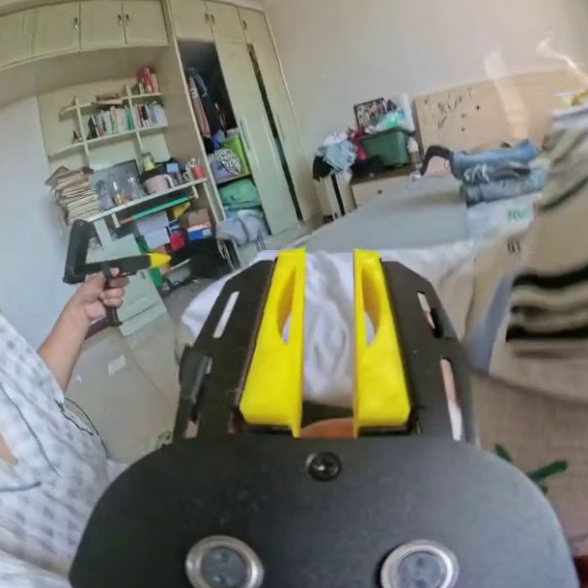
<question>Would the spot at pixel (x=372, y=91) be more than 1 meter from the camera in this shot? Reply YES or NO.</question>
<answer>YES.</answer>
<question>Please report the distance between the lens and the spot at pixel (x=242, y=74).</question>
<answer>Approximately 2.13 meters.</answer>
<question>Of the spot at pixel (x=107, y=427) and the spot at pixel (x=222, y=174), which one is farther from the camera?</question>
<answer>The spot at pixel (x=222, y=174).</answer>
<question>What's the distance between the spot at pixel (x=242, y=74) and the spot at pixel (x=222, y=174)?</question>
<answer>Approximately 1.10 meters.</answer>
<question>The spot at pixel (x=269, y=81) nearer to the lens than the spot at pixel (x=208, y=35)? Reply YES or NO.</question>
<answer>NO.</answer>
